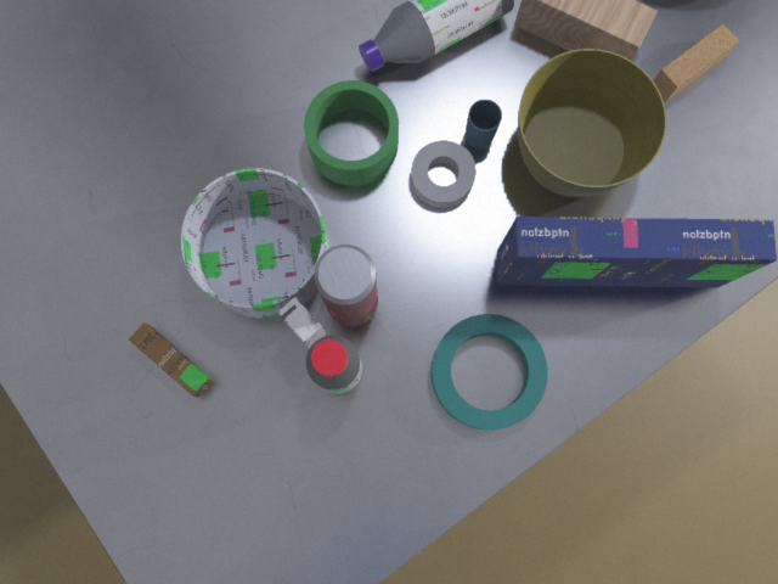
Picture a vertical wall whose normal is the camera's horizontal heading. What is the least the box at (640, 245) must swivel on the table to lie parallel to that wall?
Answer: 1 deg
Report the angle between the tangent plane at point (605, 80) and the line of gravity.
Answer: 13 deg
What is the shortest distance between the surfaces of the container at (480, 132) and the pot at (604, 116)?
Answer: 1.5 cm
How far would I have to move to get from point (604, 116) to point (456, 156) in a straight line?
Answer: 16.9 cm
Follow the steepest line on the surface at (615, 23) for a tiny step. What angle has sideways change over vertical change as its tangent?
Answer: 90 deg
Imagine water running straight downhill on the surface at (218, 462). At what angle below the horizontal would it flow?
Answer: 0 deg
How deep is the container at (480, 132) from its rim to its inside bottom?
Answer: 4.6 cm
